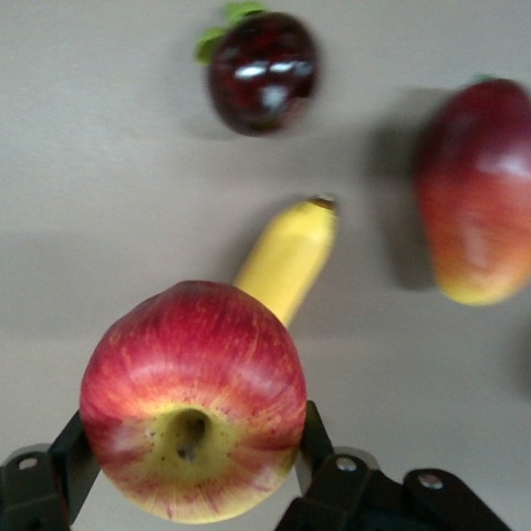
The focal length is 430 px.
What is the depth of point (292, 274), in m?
0.245
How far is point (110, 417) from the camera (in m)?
0.122
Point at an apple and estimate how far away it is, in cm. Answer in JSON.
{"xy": [194, 387], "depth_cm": 11.8}
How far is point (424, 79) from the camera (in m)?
0.247
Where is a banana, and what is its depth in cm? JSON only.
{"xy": [284, 262], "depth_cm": 24.4}
